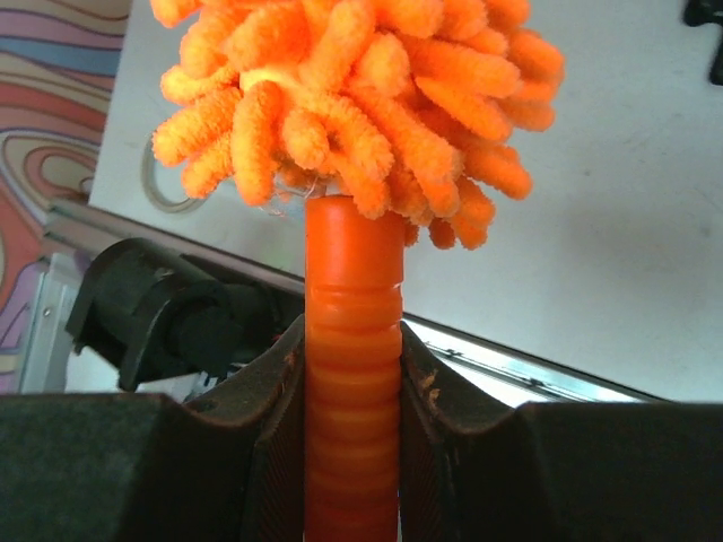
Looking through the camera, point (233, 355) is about 0.307 metres away.
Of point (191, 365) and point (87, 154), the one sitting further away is point (87, 154).
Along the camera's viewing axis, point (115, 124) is 0.471 metres out.
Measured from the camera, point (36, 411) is 0.034 metres away.
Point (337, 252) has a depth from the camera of 0.103 metres.
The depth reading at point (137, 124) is 0.458 metres.
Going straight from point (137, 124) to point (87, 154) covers 0.122 metres.
